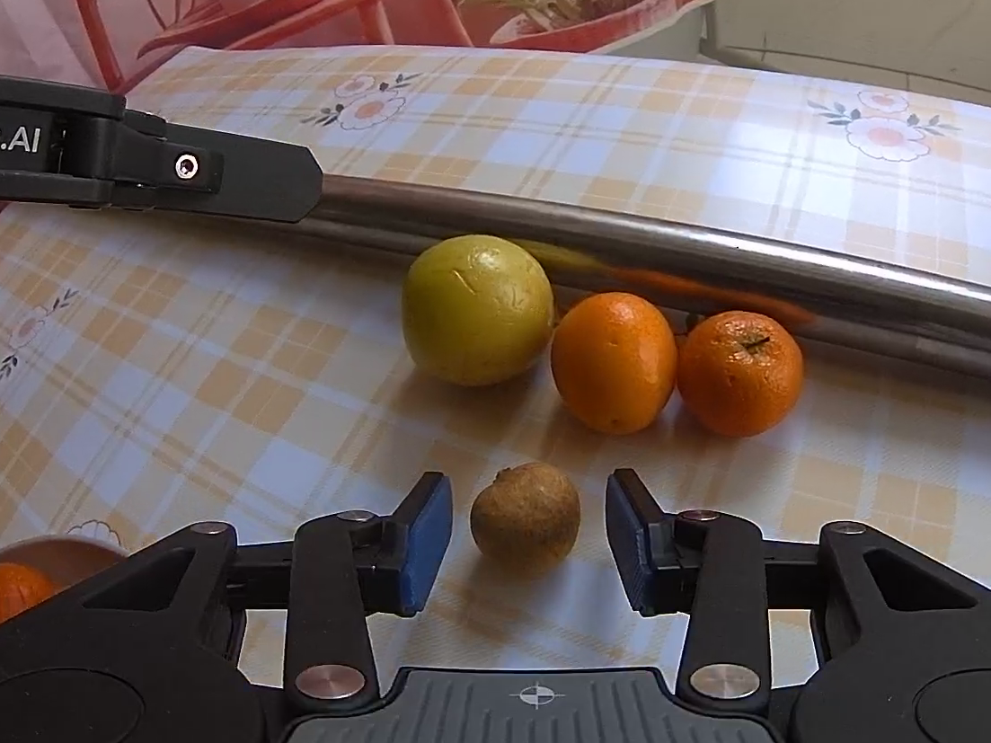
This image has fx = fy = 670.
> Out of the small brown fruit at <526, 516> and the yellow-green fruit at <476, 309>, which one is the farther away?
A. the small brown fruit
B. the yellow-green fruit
B
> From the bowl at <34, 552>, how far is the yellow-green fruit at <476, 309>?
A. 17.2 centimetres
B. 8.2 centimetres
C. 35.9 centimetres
A
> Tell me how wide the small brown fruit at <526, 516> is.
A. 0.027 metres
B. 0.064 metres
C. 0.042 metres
A
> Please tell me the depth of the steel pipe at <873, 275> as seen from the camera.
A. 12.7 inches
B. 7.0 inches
B
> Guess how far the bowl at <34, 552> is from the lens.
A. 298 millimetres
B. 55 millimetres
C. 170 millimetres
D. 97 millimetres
C
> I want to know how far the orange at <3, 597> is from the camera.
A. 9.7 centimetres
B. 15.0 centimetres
B
